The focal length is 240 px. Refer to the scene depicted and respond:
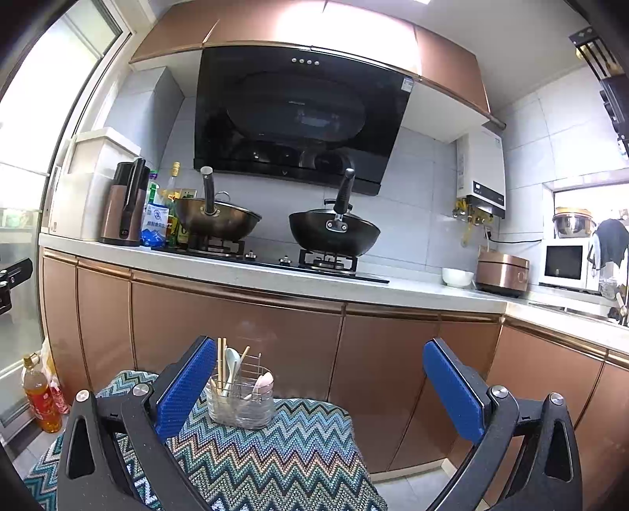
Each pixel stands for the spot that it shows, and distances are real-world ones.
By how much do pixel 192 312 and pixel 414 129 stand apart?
4.467 feet

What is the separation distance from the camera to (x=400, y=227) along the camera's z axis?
117.2 cm

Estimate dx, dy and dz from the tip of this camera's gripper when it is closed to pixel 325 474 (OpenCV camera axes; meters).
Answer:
(0.009, 0.336, 0.188)

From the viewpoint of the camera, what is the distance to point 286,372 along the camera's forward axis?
0.565 m

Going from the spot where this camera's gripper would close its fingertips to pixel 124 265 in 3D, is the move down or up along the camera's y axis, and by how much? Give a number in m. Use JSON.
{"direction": "up", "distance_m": 0.042}

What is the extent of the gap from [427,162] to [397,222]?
416 mm

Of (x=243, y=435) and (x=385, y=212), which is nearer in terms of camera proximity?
(x=243, y=435)

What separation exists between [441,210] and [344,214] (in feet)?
2.714

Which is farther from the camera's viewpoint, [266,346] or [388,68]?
[388,68]

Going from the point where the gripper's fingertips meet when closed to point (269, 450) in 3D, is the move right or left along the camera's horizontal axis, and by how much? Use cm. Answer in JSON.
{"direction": "left", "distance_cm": 10.0}

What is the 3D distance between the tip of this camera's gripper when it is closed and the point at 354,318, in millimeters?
462

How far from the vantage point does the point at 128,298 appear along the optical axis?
1.606 ft

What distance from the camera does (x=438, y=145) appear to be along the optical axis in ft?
3.839

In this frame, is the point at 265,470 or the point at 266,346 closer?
the point at 265,470

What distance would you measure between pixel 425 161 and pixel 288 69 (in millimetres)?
875

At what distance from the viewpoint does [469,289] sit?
1083 mm

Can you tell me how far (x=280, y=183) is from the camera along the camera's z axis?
1.072 metres

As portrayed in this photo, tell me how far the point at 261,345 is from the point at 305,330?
11.3cm

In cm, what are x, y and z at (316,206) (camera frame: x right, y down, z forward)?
(-1.9, -28.4, 110.4)

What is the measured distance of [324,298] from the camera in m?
0.560

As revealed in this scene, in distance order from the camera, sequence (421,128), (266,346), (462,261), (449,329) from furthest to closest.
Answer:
1. (462,261)
2. (421,128)
3. (449,329)
4. (266,346)

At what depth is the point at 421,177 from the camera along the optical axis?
1.170 meters

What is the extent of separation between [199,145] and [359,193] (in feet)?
2.603

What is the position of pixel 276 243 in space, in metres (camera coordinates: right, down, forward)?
(-0.197, -0.111, 1.090)

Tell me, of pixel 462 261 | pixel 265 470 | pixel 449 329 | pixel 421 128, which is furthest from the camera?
pixel 462 261

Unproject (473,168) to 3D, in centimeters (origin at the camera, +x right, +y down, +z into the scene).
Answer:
(84.7, -54.9, 105.9)

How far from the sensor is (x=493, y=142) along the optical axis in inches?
42.17
